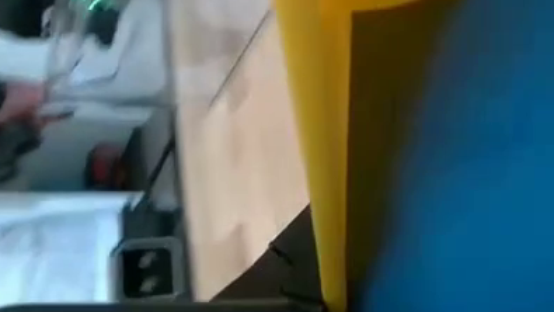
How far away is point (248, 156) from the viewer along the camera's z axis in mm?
281

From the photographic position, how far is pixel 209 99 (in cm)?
34.3

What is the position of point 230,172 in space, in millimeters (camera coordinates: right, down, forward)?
(-29, 10, 303)

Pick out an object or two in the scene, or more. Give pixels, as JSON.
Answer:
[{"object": "yellow handle", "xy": [310, 128]}]

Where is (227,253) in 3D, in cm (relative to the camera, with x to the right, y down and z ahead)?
(-3.1, 6.2, 30.0)

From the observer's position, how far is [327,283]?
0.206 ft

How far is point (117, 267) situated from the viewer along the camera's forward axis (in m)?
0.337

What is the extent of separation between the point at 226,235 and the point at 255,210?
0.045 meters

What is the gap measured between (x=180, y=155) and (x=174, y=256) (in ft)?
0.289

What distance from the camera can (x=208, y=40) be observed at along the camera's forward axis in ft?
1.160

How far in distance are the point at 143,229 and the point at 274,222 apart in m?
0.154

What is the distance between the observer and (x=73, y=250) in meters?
0.586

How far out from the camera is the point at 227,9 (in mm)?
323

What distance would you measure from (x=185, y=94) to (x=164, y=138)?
5.5 cm

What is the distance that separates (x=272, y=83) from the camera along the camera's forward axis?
259mm
